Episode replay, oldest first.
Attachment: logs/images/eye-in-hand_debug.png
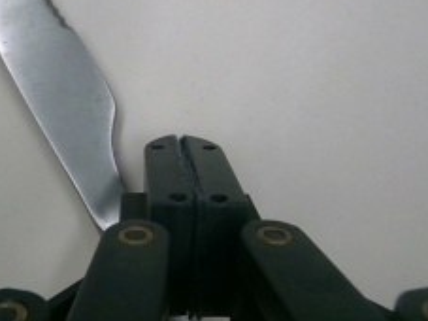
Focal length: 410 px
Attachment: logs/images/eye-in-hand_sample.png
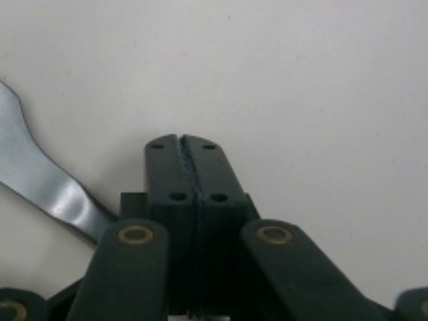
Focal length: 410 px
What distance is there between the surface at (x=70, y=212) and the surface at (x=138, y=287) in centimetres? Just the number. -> 4.7
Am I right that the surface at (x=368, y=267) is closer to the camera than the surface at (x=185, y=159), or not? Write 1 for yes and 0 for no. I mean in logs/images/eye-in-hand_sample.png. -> 0
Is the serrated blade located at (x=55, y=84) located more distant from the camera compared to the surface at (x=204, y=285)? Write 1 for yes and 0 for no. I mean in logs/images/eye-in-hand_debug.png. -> 1
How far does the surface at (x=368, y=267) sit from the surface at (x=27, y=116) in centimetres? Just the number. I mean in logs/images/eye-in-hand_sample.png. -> 10.3
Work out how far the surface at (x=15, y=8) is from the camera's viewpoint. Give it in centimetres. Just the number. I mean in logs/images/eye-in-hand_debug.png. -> 10.5
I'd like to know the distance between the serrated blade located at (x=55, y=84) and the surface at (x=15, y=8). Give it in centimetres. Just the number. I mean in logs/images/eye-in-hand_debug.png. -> 2.3
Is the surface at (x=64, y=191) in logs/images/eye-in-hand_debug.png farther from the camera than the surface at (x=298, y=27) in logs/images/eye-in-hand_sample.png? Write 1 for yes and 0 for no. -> 0
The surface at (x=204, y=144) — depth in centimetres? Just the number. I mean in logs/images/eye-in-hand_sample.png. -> 10.7
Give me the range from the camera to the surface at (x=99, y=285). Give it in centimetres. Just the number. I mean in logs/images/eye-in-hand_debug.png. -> 5.7
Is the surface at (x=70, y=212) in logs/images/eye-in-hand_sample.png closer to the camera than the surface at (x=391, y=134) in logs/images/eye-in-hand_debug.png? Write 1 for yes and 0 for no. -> 1
